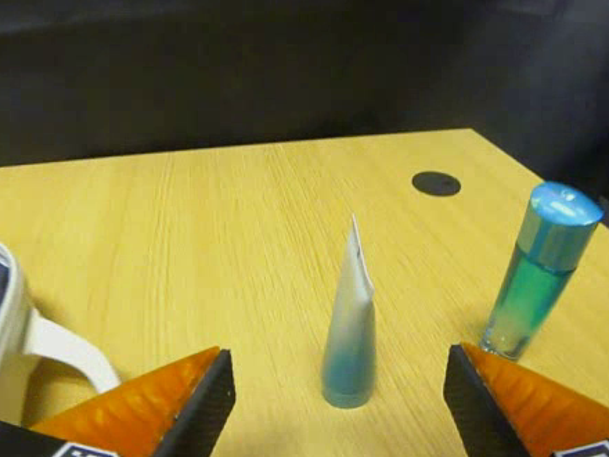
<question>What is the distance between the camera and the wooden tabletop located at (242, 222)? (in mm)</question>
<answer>376 mm or so.</answer>
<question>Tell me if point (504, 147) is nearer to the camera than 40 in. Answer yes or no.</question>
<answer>yes</answer>
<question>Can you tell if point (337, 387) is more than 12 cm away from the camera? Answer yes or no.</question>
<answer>yes</answer>
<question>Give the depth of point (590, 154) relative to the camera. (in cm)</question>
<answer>61.6 cm or so.</answer>
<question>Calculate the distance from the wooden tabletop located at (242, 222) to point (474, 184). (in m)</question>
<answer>Just about 0.241 m.</answer>
